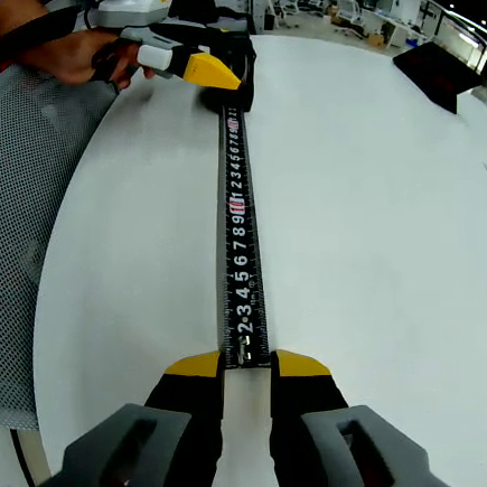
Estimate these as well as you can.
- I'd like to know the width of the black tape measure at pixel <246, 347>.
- It measures about 2.2 cm.
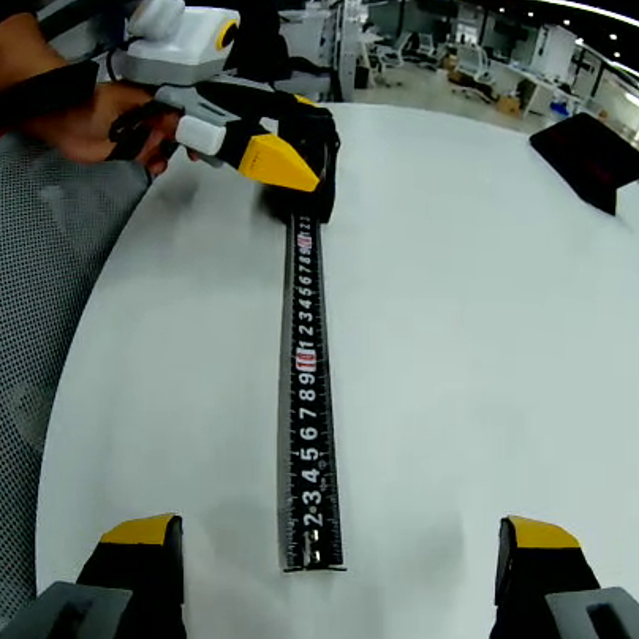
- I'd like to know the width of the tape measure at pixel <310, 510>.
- It measures about 2.3 cm.
